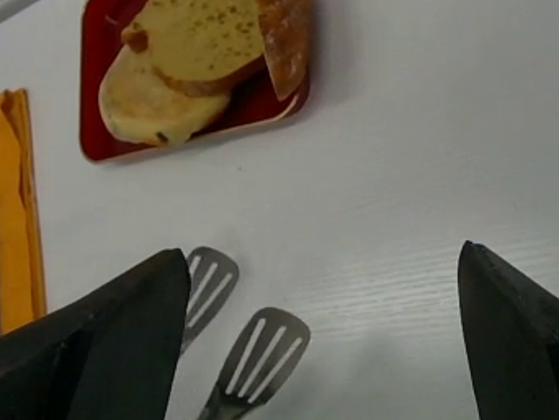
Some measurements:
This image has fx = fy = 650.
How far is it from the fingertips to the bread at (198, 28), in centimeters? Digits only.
35.4
